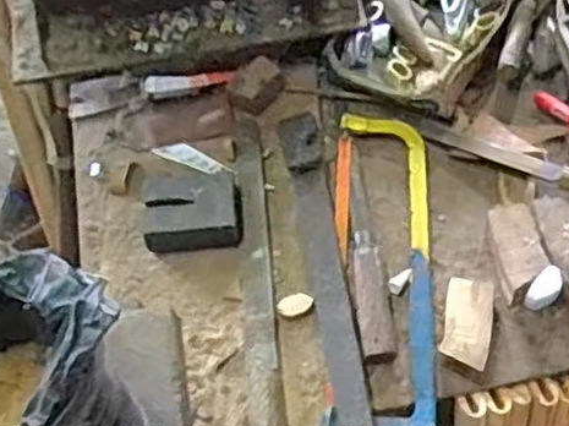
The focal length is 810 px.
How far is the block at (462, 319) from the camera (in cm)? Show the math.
Endpoints: (476, 279), (462, 369)
True size ≈ 8.2 cm
Size in pixels = √((476 − 462)² + (369 − 279)²) = 91 px
Depth = focal length × true size ÷ size in pixels = 810 × 8.2 ÷ 91 = 73.0 cm
